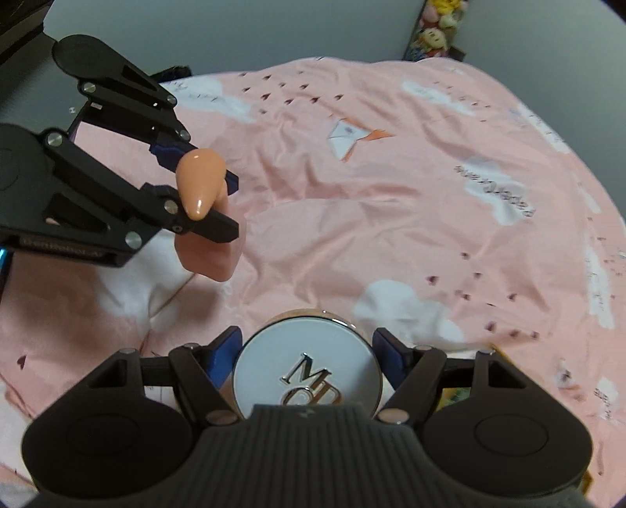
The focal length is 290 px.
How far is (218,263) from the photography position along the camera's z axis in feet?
0.56

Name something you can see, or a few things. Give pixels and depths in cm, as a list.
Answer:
- round gold-rimmed compact [307,371]: 10.9 cm

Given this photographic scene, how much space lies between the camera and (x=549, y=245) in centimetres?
36.6

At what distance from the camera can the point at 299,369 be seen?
0.358 feet

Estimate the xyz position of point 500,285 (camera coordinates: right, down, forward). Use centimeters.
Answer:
(28.7, 3.4, 36.7)

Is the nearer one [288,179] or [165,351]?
[165,351]

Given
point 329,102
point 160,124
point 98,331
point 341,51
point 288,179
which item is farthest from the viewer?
point 341,51

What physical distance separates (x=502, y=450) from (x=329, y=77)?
0.64 metres

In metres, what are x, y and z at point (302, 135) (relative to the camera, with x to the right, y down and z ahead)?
(-0.007, -0.181, 0.391)

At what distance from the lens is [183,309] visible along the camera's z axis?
0.926ft

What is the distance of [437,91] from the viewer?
600mm

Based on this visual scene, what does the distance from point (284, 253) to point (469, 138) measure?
0.44 metres

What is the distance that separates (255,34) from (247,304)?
4.326ft

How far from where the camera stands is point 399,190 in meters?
0.38

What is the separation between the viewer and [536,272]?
356 millimetres

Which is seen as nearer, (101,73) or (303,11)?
(101,73)

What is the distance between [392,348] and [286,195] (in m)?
0.29

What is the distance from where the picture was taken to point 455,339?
0.955 feet
